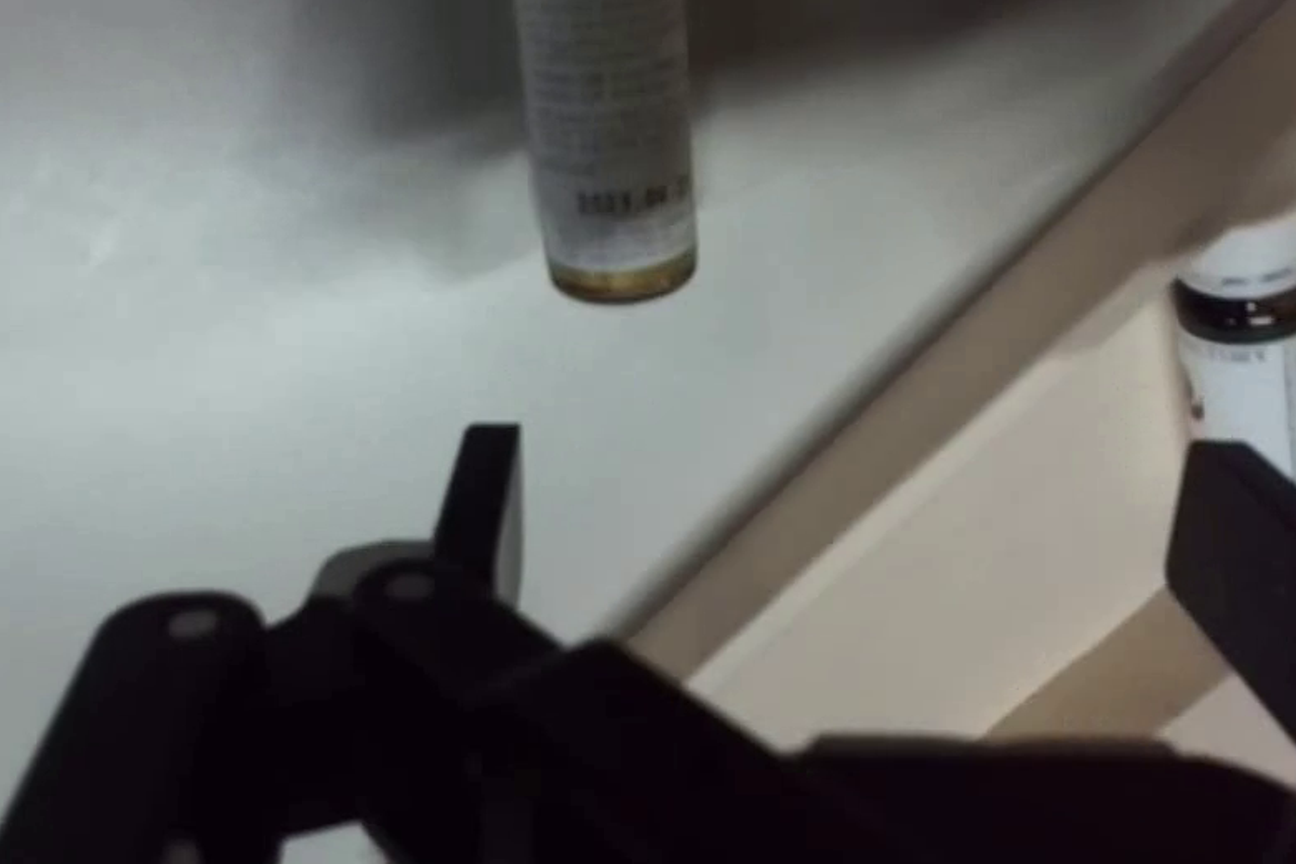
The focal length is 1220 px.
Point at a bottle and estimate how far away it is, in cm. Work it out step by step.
Position in the image: (616, 234)
Edges: (517, 21), (684, 10)
Size in pixels = sqrt((684 - 517)^2 + (21 - 10)^2) = 167 px
Physical size: about 2.3 cm
Distance from the camera = focal length * physical size / size in pixels = 1220 * 2.3 / 167 = 16.8 cm
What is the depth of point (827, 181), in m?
0.20
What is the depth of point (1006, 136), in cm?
20.4
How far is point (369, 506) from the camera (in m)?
0.22
